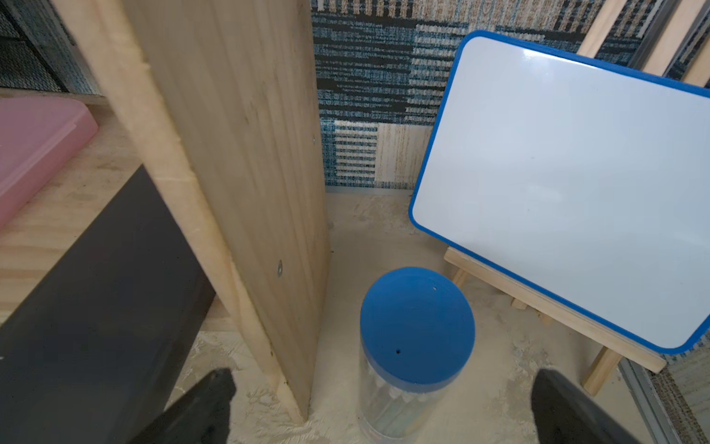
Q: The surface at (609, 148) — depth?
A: approximately 0.262m
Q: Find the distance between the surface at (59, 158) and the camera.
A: approximately 0.256m
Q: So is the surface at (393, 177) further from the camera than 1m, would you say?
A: no
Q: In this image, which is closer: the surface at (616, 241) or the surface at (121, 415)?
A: the surface at (121, 415)
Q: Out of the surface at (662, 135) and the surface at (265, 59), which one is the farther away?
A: the surface at (662, 135)
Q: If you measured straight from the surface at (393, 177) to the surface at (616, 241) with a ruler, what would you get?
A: approximately 0.357m
